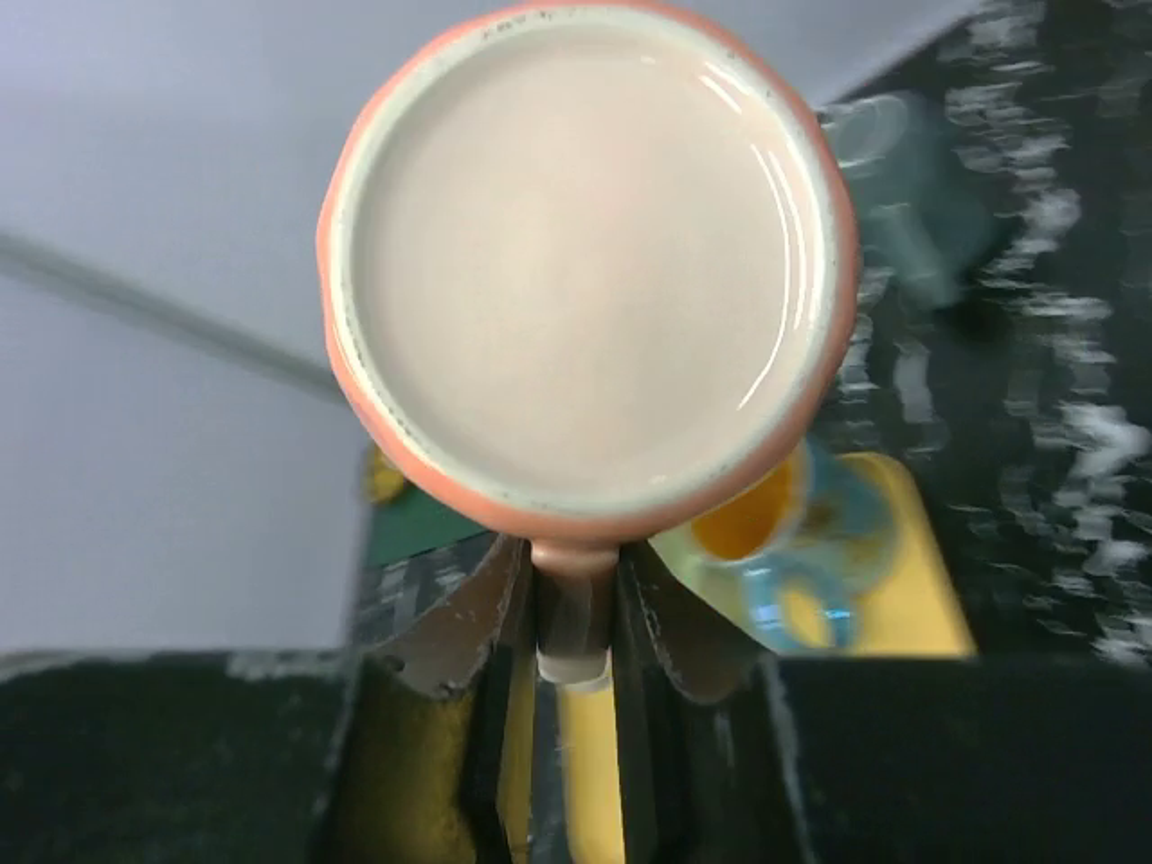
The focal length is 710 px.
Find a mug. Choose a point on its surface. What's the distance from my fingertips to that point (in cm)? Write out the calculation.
Where the fingertips would meet: pixel (574, 531), depth ≈ 14.9 cm
Mug: pixel (558, 206), depth ≈ 9.6 cm
Forward = object depth - fingertip depth = 9.6 - 14.9 = -5.3 cm
Right of the fingertips ≈ -0.2 cm
Down from the fingertips ≈ -5.1 cm
Straight-line distance = √(forward² + right² + down²) = √((-5.3)² + (-0.2)² + (-5.1)²) = 7.4 cm
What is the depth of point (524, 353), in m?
0.10
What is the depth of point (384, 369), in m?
0.10
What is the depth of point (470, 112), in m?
0.10
